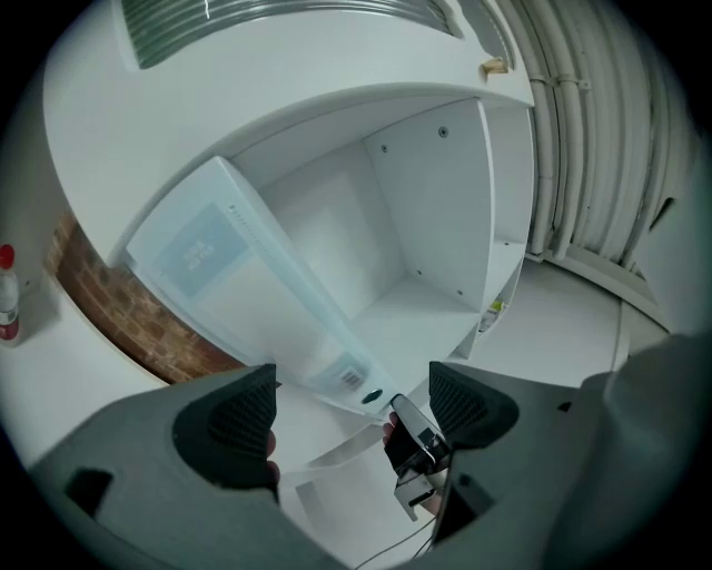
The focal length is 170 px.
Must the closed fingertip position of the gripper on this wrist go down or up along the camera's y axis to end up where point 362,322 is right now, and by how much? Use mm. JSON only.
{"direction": "down", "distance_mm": 52}

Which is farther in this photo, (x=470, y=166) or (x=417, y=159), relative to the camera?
(x=417, y=159)

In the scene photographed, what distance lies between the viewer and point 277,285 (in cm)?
8.9

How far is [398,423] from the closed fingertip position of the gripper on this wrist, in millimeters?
180

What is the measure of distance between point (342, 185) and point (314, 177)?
58mm

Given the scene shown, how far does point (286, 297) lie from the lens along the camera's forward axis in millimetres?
94

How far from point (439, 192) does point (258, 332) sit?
0.981 feet

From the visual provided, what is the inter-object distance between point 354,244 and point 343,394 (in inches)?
11.82

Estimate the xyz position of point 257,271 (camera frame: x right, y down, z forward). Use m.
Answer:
(-0.052, -0.006, 0.081)

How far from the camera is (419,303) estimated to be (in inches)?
16.38

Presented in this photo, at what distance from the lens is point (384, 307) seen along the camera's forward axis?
1.490 feet

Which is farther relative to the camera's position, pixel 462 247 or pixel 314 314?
pixel 462 247

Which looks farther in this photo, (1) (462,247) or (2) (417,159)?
(1) (462,247)

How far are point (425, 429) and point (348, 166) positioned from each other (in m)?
0.449

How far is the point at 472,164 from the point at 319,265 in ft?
1.050

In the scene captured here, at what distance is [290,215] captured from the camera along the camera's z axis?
0.288 m

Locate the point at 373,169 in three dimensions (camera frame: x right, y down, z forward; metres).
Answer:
(0.035, -0.246, 0.321)

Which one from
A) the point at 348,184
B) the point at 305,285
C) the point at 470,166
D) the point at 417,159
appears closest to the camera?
the point at 305,285

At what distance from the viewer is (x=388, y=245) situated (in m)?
0.424

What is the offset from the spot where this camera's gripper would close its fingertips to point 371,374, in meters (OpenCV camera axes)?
(0.008, 0.048, 0.062)

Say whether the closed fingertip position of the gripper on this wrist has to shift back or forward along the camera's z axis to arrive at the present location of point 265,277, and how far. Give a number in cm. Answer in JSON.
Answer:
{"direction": "back", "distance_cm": 2.6}

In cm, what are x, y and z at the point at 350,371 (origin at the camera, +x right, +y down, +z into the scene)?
(-0.6, 8.4, 15.0)

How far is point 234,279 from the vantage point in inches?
2.98

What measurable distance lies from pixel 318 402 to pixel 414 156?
53.6 centimetres

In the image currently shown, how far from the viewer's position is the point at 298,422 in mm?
321

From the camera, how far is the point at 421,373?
11.76 inches

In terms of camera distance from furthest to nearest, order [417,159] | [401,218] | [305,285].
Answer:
[401,218] → [417,159] → [305,285]
